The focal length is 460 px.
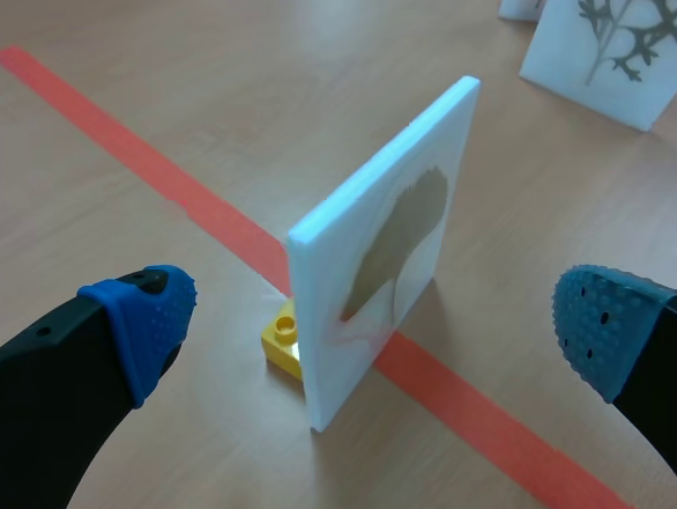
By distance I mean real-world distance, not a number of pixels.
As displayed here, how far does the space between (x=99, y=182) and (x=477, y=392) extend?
22.1 cm

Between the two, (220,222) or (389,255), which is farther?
(220,222)

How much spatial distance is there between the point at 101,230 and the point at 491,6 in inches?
13.73

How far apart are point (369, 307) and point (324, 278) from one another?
0.04 meters

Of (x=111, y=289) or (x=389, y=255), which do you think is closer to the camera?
(x=111, y=289)

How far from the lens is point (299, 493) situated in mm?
156

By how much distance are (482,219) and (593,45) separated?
14.0 centimetres

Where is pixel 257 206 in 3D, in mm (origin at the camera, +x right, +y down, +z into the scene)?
(-43, -25, 239)

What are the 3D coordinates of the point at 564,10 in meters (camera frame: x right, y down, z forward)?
(0.136, -0.147, 0.274)

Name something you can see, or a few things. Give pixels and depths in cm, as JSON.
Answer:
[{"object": "card", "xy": [387, 244], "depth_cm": 13.3}, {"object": "small yellow brick", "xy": [283, 338], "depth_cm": 17.1}]

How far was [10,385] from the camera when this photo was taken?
0.207 feet

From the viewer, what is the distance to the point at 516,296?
0.20 m

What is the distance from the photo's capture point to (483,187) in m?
0.25

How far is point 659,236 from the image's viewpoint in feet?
0.75

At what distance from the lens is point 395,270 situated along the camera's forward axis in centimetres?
15.2

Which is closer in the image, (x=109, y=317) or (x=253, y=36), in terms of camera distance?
(x=109, y=317)

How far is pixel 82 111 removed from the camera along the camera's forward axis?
289 mm

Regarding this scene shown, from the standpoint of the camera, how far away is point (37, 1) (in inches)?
15.03
